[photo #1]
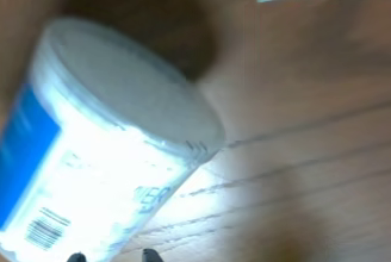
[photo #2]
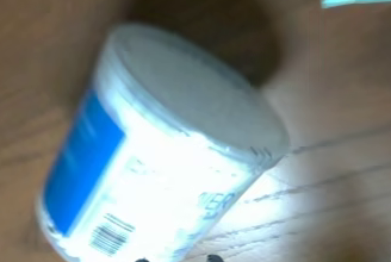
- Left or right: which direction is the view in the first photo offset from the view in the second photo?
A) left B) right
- B)
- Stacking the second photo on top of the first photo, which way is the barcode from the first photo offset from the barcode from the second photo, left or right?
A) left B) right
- A)
